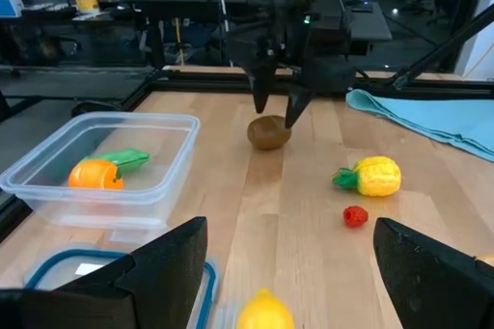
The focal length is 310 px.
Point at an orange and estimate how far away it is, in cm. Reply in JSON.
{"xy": [95, 174], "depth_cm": 33.9}
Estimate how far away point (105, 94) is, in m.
2.75
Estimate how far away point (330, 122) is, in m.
0.55
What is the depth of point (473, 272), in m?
0.07
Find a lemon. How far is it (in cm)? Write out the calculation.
Position in the image: (264, 324)
Edges: (238, 317), (292, 317)
Apparent size = 292 − 238 = 54 px
True size ≈ 3.8 cm
Distance from the camera = focal length × true size ÷ apparent size = 310 × 3.8 ÷ 54 = 21.8 cm
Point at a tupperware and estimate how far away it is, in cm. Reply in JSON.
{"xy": [136, 207], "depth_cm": 30.8}
